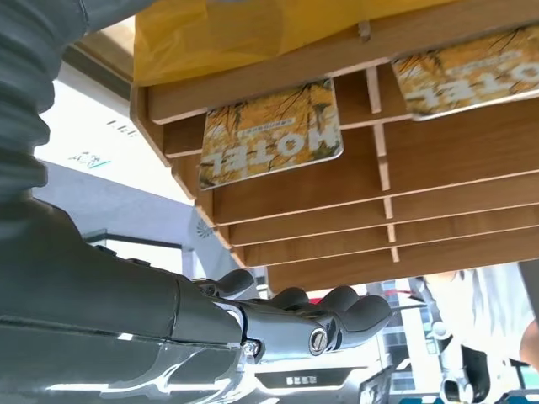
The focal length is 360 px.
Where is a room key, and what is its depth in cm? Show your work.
Position in the image: (269, 135)
Opposite edges: (202, 150), (338, 117)
Apparent span = sqrt((338 - 202)^2 + (150 - 117)^2) = 140 px
Actual span ≈ 5.5 cm
Distance = focal length * actual span / apparent span = 360 * 5.5 / 140 = 14.1 cm
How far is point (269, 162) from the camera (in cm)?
13.1
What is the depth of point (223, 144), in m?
0.144
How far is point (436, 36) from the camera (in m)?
0.134
